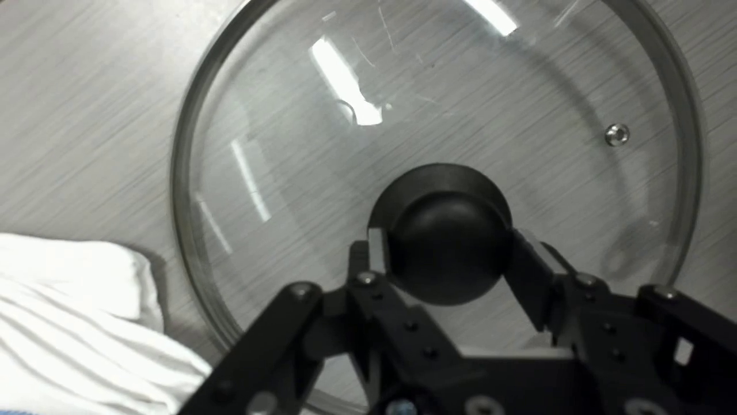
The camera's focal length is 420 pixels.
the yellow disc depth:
No yellow disc in view.
